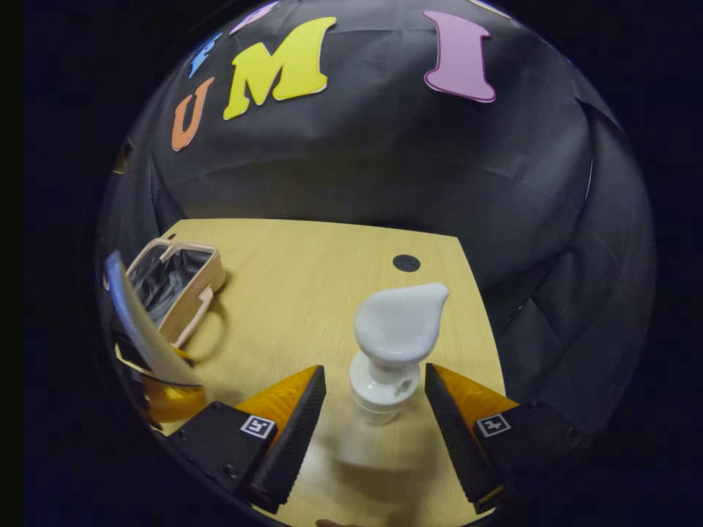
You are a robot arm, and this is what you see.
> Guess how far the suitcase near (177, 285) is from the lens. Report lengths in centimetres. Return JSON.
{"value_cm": 41.4}
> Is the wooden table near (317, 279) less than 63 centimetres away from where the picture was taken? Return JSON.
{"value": true}
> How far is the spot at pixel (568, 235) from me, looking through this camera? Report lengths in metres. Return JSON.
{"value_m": 0.512}
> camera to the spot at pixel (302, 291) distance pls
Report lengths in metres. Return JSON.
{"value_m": 0.406}
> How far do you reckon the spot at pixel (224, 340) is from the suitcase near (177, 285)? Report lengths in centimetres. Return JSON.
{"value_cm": 22.1}
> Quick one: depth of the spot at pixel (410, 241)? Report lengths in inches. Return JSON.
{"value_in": 21.4}
